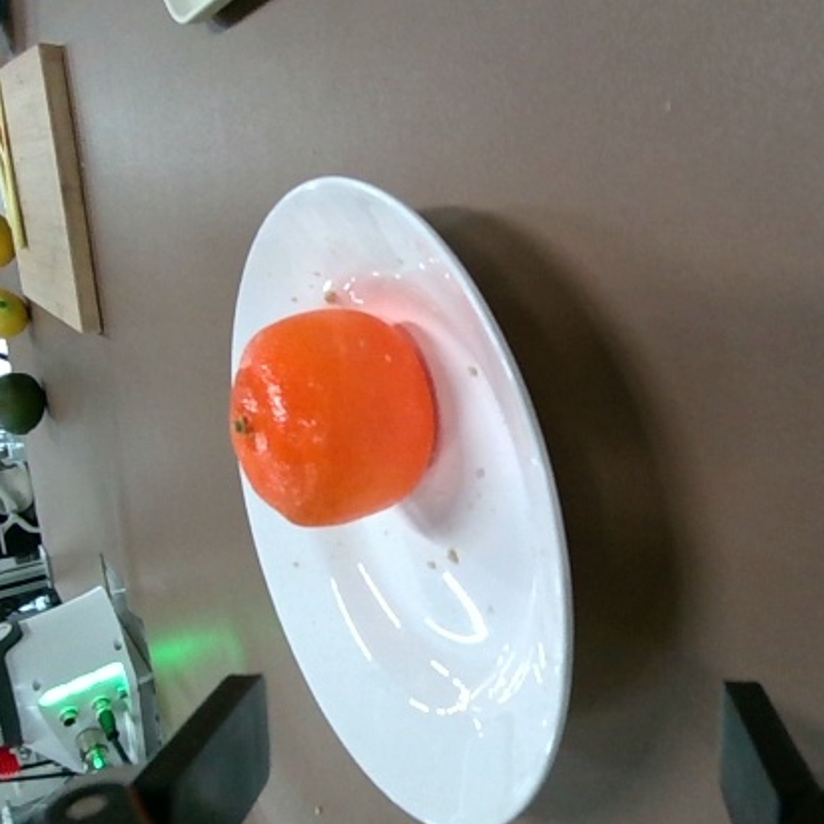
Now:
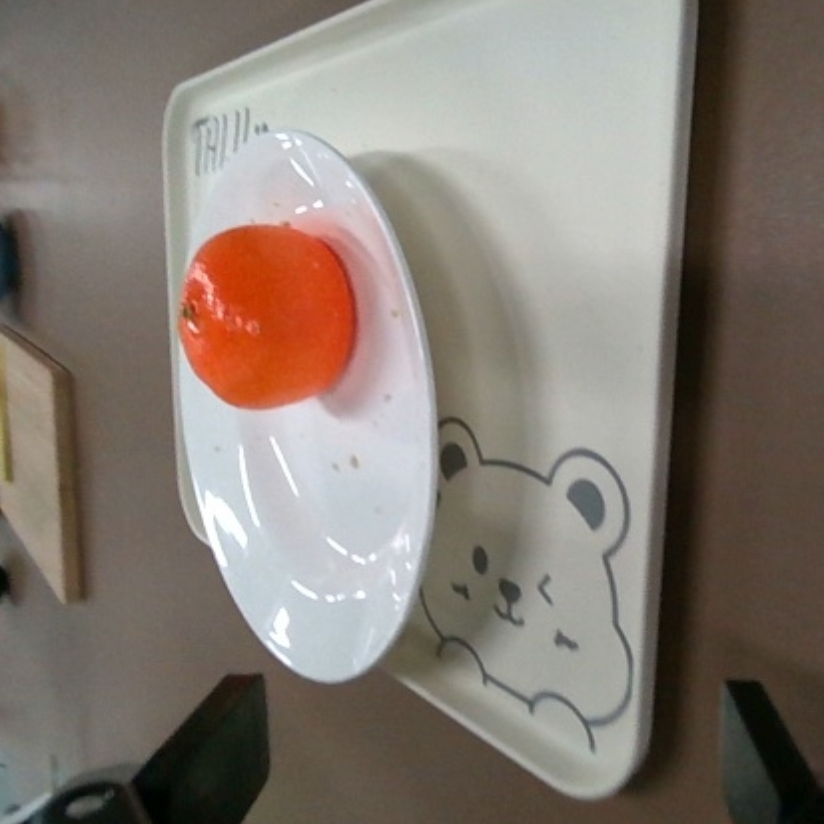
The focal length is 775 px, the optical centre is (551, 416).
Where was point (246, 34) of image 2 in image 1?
out of view
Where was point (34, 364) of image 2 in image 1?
[27, 60]
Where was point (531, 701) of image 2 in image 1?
out of view
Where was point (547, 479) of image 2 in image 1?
out of view
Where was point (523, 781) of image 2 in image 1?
out of view
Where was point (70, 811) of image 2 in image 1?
on the gripper
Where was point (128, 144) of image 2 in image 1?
out of view
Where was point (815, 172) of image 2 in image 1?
out of view
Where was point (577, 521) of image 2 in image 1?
out of view
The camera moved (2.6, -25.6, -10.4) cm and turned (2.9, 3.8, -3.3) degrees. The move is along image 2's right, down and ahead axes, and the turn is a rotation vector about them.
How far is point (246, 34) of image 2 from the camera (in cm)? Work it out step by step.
Same point in image 1: out of view, so can't triangulate
Estimated depth ≈ 38.8 cm
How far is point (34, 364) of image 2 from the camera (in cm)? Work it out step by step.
Same point in image 1: (27, 60)
Lens distortion: small
Without the rotation = (27, 60) rotated by (-2.9, -3.8, 3.3) degrees = (-17, 59)
Parallax in y = 59 - 364 = -305 px
Pixels from centre = 59 - 416 = -357 px
Depth = (focal length * move down - pixels from centre * move ahead) / parallax = (775 * (-25.6) - (-357) * (-10.4)) / (-305) = (-19840 - 3712.8) / (-305) = -23552.8 / (-305) = 77.2 cm
